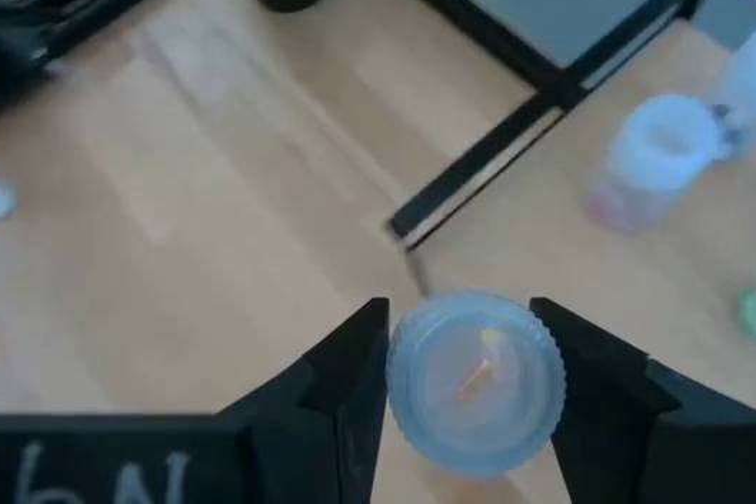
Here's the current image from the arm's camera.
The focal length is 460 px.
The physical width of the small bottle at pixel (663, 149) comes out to 1.3 inches.
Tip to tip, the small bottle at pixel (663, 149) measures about 2.6 inches.
